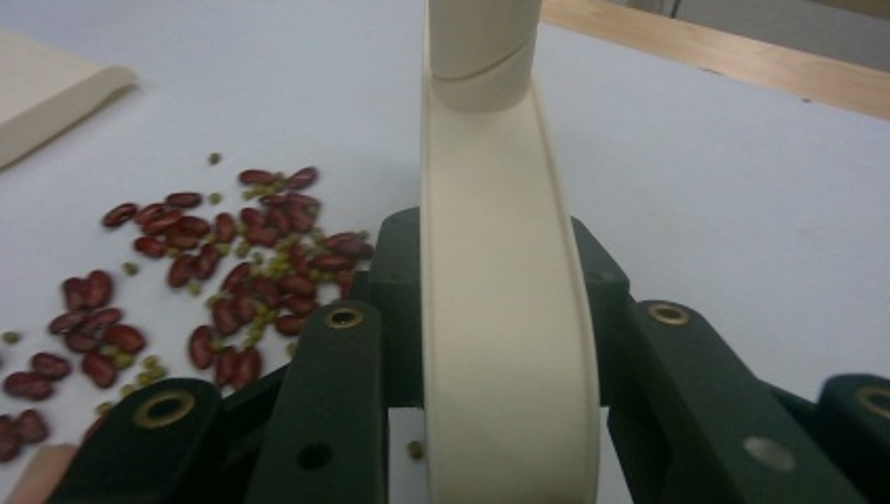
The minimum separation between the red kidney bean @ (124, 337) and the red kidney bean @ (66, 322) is 1.2 cm.
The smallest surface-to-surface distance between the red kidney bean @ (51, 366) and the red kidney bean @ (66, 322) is 0.9 cm.
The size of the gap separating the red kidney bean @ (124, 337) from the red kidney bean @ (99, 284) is 1.1 cm.
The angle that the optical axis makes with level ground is 53°.
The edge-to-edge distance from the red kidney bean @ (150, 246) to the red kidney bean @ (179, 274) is 0.9 cm.
